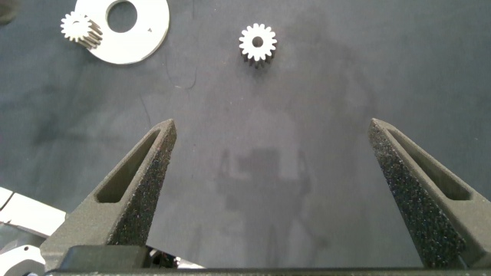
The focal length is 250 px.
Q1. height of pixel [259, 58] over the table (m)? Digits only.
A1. 0.026

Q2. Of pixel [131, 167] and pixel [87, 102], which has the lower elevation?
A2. pixel [87, 102]

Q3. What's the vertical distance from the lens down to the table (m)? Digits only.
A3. 0.354

